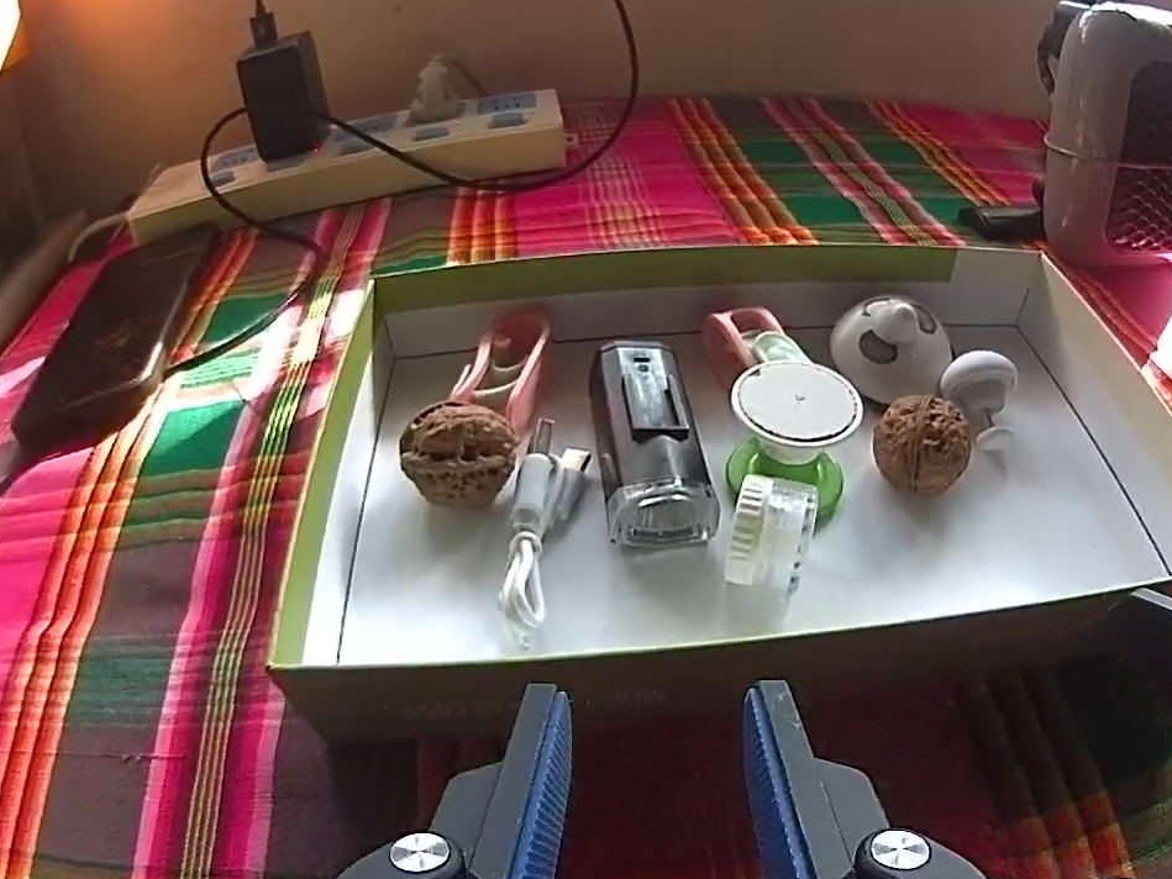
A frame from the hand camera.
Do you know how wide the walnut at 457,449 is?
3.0 centimeters
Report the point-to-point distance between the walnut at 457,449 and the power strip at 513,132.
24.1 centimeters
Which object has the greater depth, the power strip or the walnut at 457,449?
the power strip
